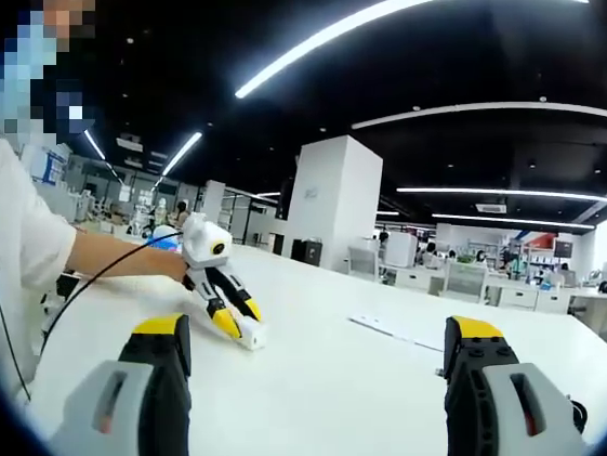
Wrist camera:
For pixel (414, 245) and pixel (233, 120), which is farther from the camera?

pixel (233, 120)

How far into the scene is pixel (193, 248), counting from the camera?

0.33 m

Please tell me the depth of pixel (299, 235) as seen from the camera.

3.61 m

